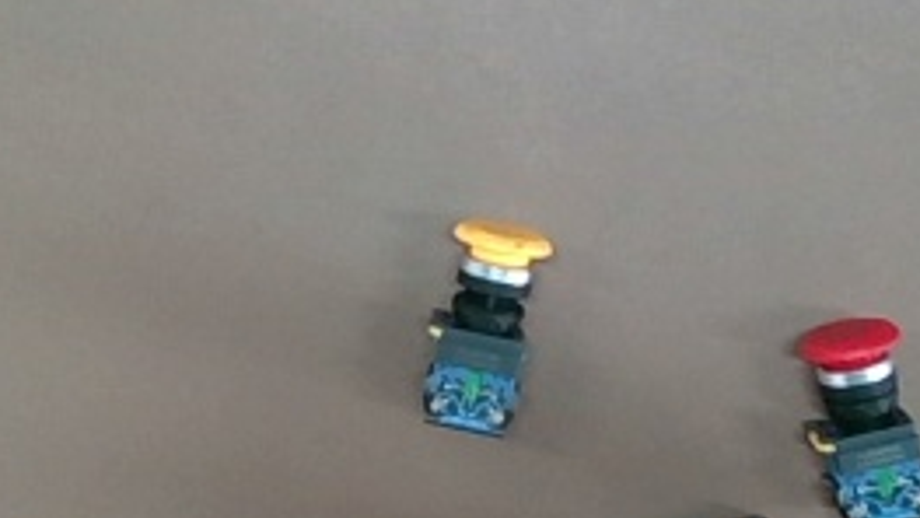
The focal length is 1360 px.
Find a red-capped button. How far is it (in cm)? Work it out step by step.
Pixel: (841, 344)
Endpoints: (798, 351), (899, 338)
Size in the image = √((899 − 798)² + (351 − 338)²) = 102 px
Physical size ≈ 3.8 cm
Distance from the camera = focal length × physical size / size in the image = 1360 × 3.8 / 102 = 50.7 cm
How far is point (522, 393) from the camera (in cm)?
55.4
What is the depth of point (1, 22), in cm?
54.8
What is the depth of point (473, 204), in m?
0.545
